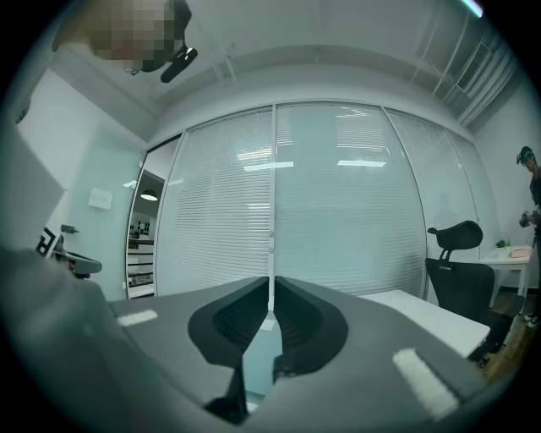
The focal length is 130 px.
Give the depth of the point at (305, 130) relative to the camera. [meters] 0.862 meters
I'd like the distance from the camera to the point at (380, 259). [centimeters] 59.8 centimeters
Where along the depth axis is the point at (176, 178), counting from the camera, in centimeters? 104.2 centimeters
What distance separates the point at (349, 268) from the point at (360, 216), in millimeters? 311 millimeters
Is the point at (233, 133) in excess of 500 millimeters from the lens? yes
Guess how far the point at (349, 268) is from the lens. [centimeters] 62.9 centimeters
